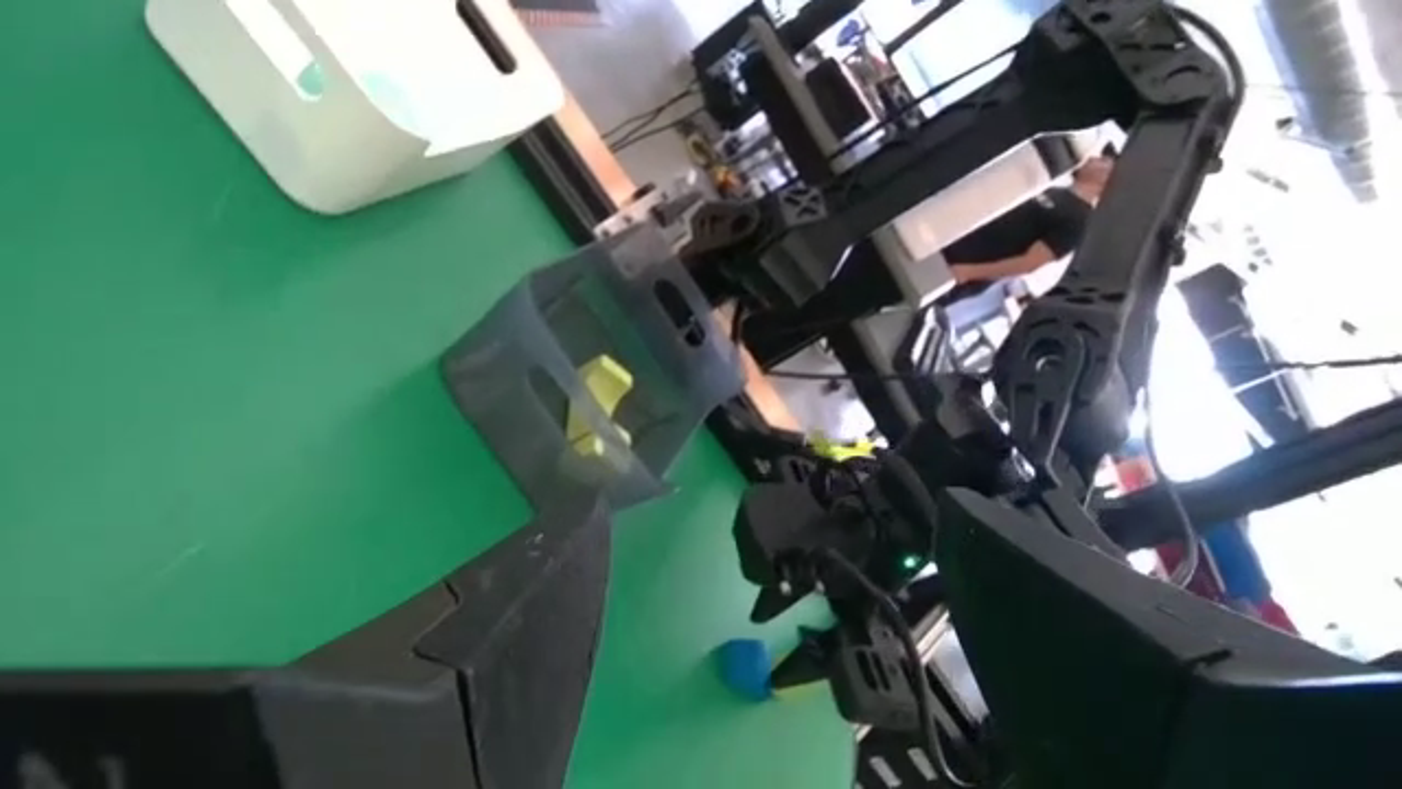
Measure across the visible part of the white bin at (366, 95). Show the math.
Real size ≈ 19.9 cm
Edge pixels: (213, 107), (559, 107)
Apparent size = 559 - 213 = 346 px
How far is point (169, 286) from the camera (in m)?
0.285
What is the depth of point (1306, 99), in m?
3.366
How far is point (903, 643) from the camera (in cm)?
38.0
